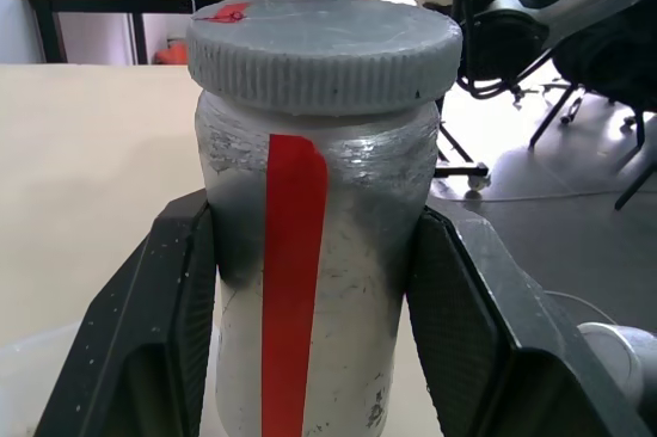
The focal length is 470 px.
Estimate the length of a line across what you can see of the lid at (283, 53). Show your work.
True size ≈ 4.2 cm
Edges: (187, 50), (458, 61)
Apparent size = √((458 - 187)² + (61 - 50)²) = 271 px
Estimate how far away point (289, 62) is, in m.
0.063
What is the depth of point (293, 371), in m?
0.086
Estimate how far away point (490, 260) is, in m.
0.068
